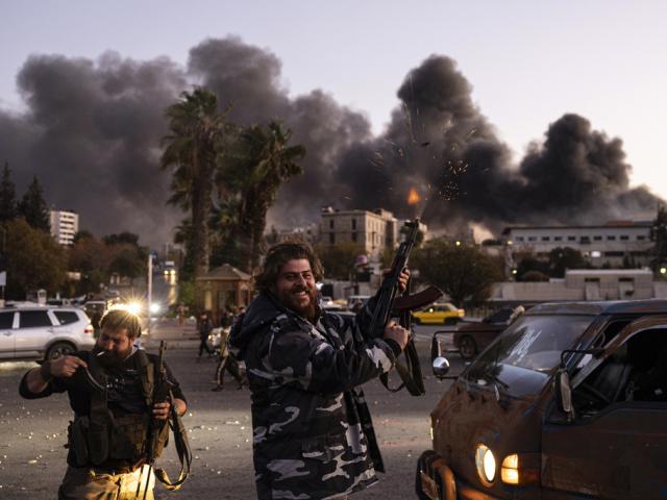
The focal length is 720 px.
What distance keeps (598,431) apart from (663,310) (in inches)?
38.2

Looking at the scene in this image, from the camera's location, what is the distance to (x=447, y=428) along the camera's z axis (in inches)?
173

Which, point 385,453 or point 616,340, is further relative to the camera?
point 385,453

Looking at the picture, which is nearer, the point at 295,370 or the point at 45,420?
the point at 295,370

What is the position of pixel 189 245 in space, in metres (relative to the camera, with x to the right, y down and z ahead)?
(-9.68, -0.31, 48.12)

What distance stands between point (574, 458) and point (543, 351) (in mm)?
1149

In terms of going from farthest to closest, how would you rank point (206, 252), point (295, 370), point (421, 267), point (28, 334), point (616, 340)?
point (421, 267) > point (206, 252) > point (28, 334) > point (616, 340) > point (295, 370)

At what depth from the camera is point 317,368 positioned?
2.72m

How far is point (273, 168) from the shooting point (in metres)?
38.8

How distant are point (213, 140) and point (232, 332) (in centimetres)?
3744

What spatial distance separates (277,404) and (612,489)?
5.34 ft

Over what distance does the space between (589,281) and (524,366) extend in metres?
67.3

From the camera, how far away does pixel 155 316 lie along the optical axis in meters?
52.0

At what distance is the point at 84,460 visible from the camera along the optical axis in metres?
3.66

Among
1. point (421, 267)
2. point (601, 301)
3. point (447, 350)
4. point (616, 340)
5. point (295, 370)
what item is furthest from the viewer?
point (421, 267)

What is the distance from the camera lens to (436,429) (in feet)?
15.3

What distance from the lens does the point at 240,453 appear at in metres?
8.00

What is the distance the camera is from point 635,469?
3270mm

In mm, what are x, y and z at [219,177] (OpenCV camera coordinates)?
(-6550, -4158, 41188)

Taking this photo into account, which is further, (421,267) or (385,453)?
(421,267)

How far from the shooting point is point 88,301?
4116 centimetres

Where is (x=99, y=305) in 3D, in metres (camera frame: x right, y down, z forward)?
(-11.67, 2.78, 35.78)

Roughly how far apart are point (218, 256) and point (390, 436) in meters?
52.3
